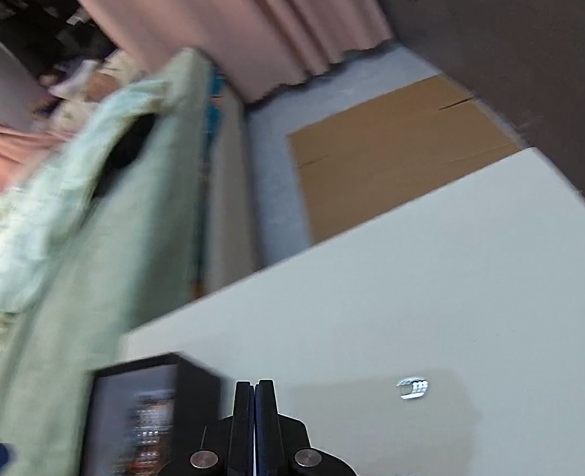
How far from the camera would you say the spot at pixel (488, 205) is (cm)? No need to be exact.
Close to 23 centimeters.
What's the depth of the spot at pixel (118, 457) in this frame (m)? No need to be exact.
Close to 0.20 meters.
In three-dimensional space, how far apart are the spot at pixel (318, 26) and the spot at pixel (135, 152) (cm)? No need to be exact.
Approximately 105 centimeters.
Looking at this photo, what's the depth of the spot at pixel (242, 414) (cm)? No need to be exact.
I'd estimate 9 centimeters.
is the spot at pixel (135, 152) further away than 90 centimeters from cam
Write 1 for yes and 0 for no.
0
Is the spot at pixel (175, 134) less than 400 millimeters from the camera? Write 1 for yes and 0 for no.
0
